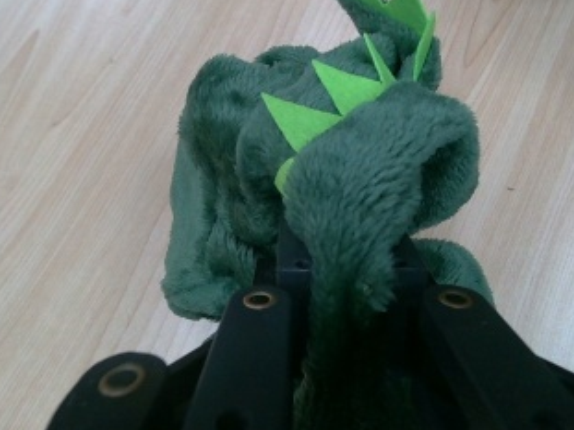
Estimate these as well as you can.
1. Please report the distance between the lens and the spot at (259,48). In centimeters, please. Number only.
25.7
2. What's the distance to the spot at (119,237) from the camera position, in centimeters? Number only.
24.3
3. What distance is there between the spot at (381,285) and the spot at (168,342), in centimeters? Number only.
18.1
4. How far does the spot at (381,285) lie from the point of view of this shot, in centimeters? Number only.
7.9
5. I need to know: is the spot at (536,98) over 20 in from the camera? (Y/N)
N
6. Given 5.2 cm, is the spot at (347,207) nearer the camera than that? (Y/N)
N
